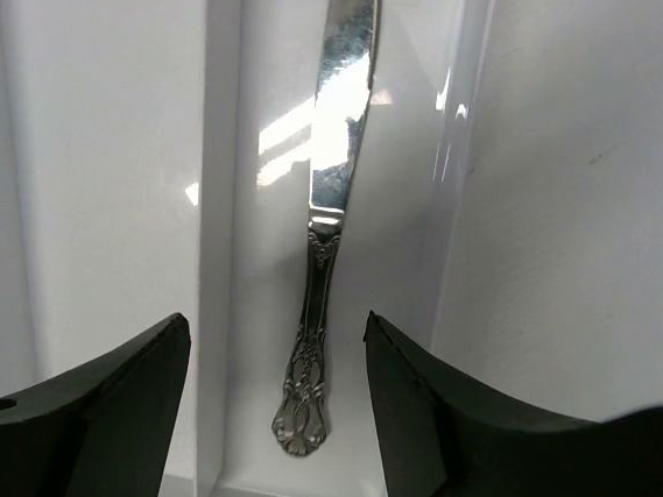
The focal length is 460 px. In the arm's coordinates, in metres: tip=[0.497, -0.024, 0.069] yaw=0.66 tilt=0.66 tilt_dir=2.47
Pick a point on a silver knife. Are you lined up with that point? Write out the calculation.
Silver knife: at (348, 47)
Going straight down, the gripper lands at: (303, 284)
Gap right in the image ~ 0.016 m
Gap up in the image ~ 0.094 m
Image right, in the arm's axes = (cos(yaw), sin(yaw)) = (cos(0.66), sin(0.66)) = (0.790, 0.613)
Image up, in the arm's axes = (-sin(yaw), cos(yaw)) = (-0.613, 0.790)
Move = gap right * image right + gap up * image up = 0.016 * (0.790, 0.613) + 0.094 * (-0.613, 0.790) = (-0.045, 0.084) m
Goal = tip + move = (0.497, -0.024) + (-0.045, 0.084) = (0.452, 0.060) m
Distance to move = sqrt((-0.045)**2 + 0.084**2) = 0.095 m
Lined up (within 0.02 m)? 0.095 >= 0.02, so no
